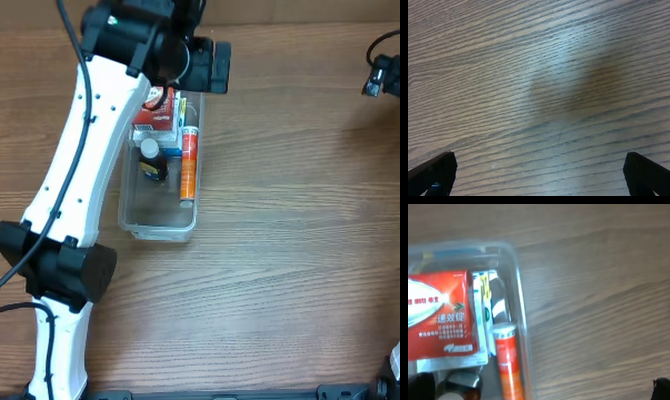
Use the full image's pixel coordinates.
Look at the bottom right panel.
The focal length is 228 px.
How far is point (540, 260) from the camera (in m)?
0.354
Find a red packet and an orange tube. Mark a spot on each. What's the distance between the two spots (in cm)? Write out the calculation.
Red packet: pixel (437, 315), depth ≈ 22.8 cm
Orange tube: pixel (510, 375), depth ≈ 29.6 cm
Offset in the image plane ≈ 10.3 cm
Depth offset = 29.6 - 22.8 = 6.8 cm
Distance = √(offset in the image plane² + depth offset²) = √(10.3² + 6.8²) = 12.3 cm
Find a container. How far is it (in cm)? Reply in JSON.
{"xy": [502, 257], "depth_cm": 34.4}
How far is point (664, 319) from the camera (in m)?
0.389
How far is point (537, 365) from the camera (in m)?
0.346
